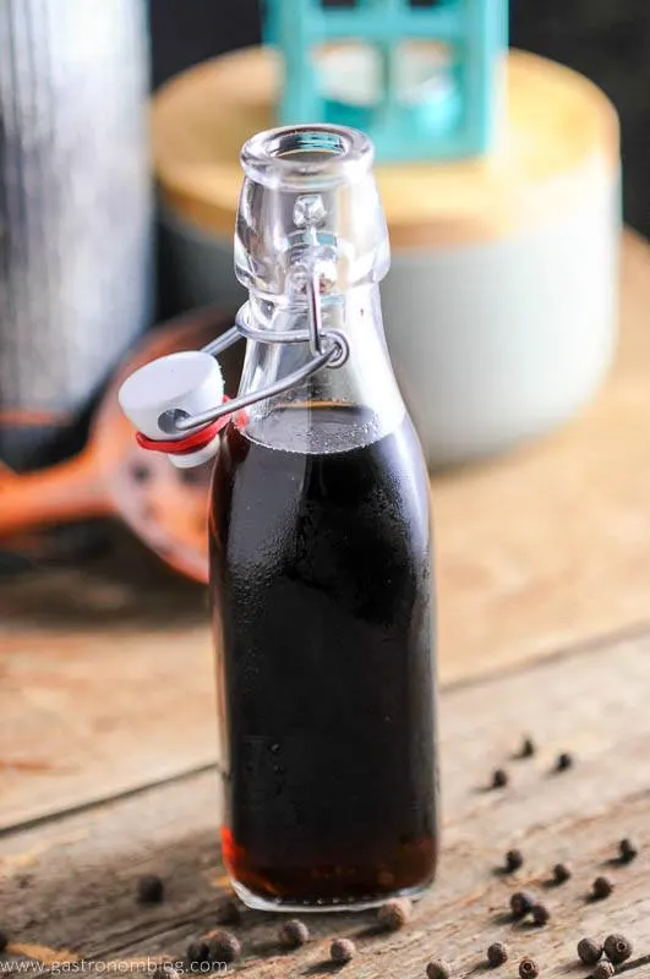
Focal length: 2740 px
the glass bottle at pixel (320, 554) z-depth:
69 centimetres
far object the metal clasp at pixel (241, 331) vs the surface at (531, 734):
the surface at (531, 734)
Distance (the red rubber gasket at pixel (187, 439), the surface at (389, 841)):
13 centimetres
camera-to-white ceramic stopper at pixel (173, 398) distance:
66 centimetres
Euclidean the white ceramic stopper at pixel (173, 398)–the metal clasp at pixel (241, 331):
3 centimetres
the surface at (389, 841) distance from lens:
73 centimetres
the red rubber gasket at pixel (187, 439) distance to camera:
68 centimetres
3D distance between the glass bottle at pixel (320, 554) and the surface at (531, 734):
16 centimetres
